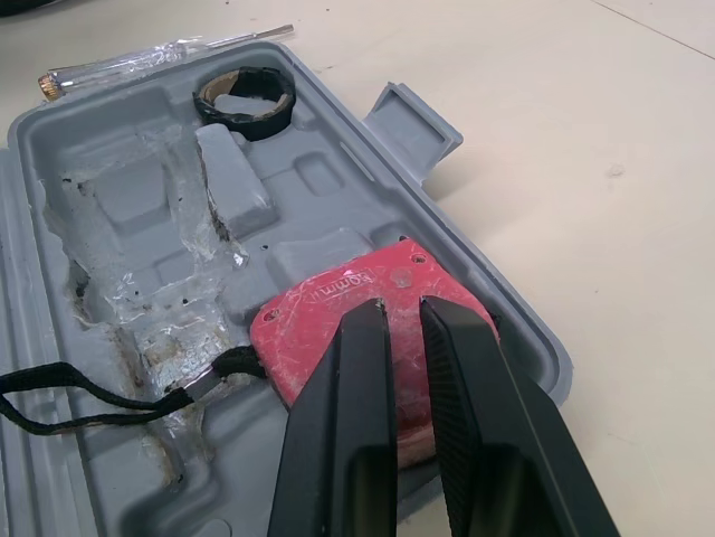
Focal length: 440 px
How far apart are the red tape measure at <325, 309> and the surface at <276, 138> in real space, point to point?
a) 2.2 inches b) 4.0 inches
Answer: b
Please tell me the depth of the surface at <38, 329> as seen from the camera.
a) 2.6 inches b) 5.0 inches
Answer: b
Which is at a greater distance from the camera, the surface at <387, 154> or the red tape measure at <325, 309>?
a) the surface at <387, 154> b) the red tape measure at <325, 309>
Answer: a
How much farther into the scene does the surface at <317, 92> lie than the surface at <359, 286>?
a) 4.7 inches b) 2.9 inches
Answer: b
